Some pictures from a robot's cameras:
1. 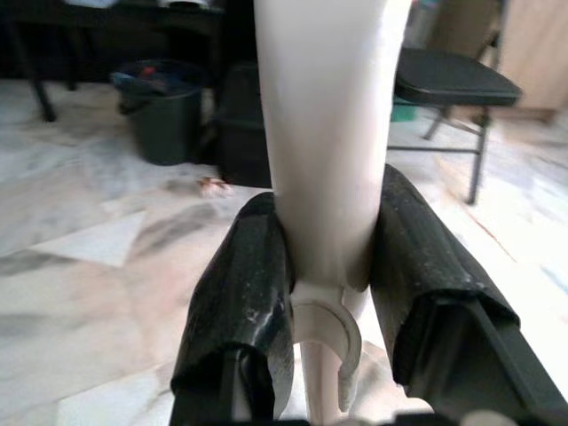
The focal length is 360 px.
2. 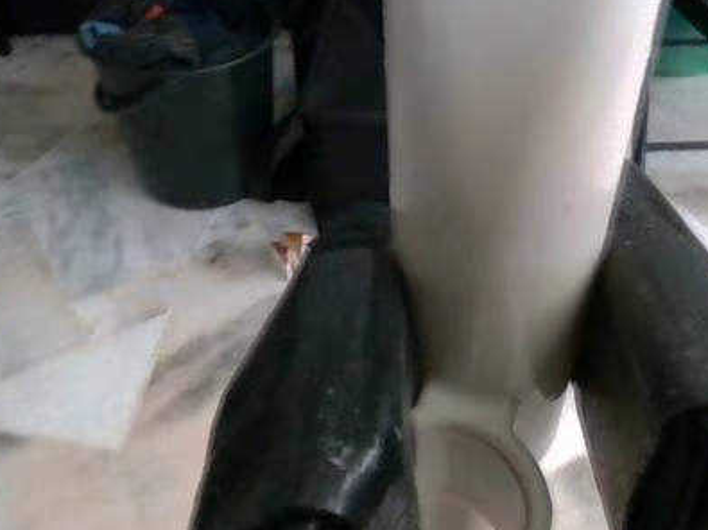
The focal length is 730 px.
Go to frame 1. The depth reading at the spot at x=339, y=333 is 7.7 centimeters.
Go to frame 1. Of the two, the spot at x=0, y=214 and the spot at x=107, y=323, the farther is the spot at x=0, y=214.
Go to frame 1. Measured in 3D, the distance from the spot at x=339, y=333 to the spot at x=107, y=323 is 91.1 centimeters.
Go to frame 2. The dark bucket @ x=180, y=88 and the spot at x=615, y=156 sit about 100.3 centimeters from each other.
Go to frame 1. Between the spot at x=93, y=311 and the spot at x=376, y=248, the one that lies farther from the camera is the spot at x=93, y=311.
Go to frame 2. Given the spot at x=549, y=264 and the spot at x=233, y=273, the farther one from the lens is the spot at x=233, y=273.
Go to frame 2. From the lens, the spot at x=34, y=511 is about 86.6 centimeters away.
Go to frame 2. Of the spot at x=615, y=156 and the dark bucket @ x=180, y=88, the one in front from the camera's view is the spot at x=615, y=156.
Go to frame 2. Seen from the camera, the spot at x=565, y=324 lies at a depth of 7.4 centimeters.
